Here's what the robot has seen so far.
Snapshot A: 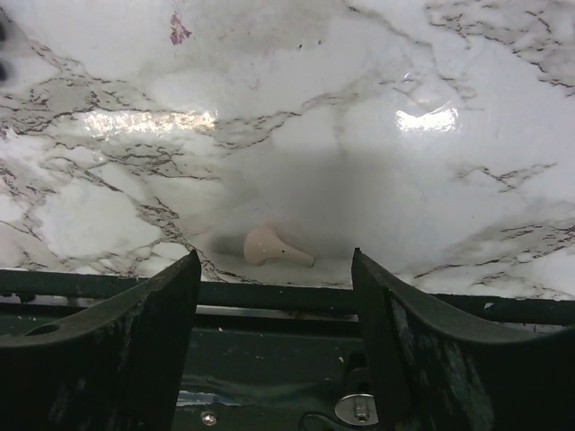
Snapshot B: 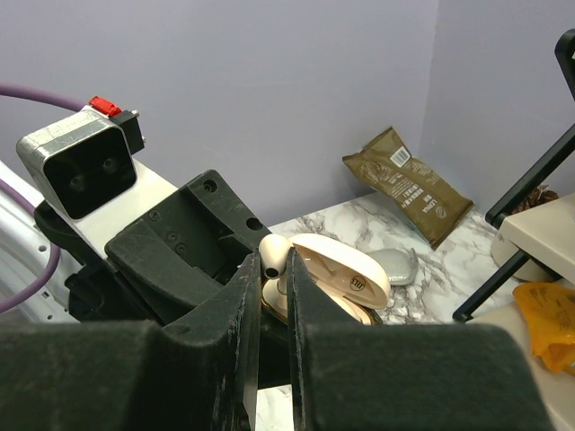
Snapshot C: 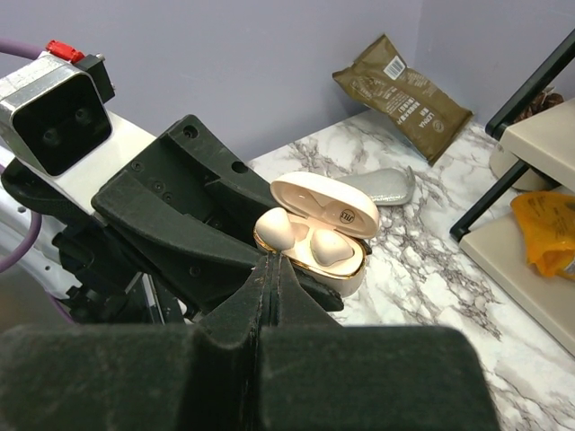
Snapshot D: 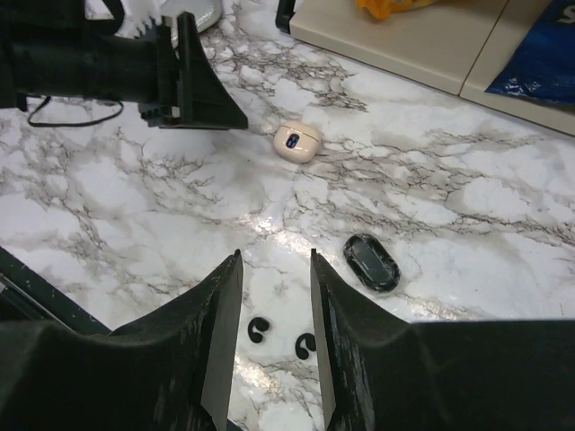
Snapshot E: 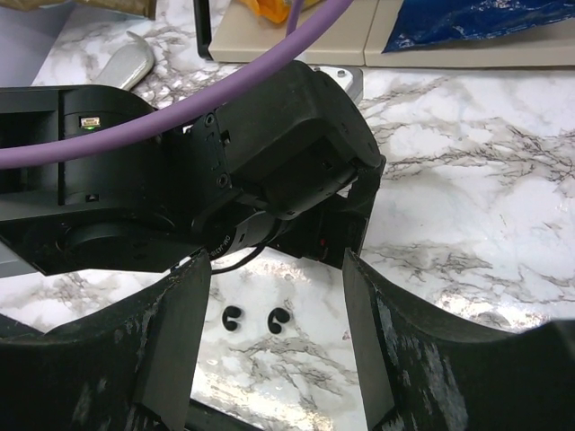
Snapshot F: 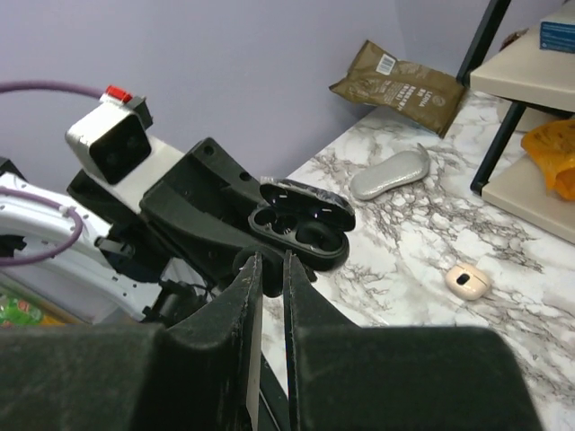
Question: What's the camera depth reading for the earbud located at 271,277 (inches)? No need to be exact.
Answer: Approximately 9 inches

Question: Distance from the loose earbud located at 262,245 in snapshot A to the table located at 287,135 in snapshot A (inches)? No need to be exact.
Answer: Approximately 2 inches

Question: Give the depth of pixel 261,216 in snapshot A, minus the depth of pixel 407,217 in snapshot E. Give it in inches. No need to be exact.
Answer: -9 inches

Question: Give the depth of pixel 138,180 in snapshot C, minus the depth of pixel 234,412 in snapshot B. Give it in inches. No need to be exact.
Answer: 4 inches

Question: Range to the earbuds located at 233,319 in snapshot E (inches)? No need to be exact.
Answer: Approximately 15 inches

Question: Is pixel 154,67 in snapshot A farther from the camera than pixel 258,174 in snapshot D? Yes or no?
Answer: No

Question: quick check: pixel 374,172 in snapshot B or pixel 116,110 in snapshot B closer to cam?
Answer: Pixel 116,110 in snapshot B

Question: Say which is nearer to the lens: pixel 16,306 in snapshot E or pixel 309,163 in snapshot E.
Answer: Pixel 309,163 in snapshot E

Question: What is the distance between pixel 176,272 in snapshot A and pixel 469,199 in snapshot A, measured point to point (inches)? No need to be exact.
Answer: Approximately 5 inches

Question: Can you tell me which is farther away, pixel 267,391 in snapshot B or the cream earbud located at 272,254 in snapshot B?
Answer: Pixel 267,391 in snapshot B

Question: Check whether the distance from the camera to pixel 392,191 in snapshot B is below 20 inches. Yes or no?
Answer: No

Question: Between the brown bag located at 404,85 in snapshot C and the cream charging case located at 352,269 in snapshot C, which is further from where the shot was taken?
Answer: The brown bag

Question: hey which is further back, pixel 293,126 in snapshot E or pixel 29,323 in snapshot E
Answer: Pixel 29,323 in snapshot E

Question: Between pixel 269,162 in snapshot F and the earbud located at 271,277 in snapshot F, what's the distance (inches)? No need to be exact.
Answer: Approximately 27 inches

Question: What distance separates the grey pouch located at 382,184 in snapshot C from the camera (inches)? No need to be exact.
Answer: Approximately 26 inches

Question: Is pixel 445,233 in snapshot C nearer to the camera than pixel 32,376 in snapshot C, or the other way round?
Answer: Pixel 32,376 in snapshot C

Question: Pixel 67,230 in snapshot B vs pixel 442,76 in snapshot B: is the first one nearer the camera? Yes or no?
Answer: Yes

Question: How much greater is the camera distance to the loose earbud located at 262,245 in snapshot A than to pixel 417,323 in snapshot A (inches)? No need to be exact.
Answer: Approximately 3 inches

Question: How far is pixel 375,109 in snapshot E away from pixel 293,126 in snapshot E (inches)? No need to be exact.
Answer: Approximately 12 inches

